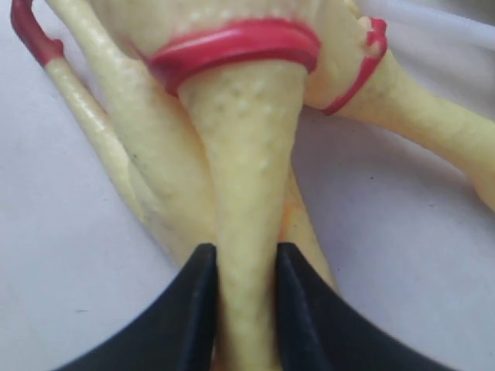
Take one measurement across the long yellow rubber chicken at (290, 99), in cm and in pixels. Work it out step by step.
True span ≈ 14.0 cm
Endpoints: (124, 197), (386, 44)
Span in pixels = √((386 − 124)² + (197 − 44)²) = 303 px
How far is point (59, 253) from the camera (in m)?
0.202
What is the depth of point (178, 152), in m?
0.132
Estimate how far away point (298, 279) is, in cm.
9.2
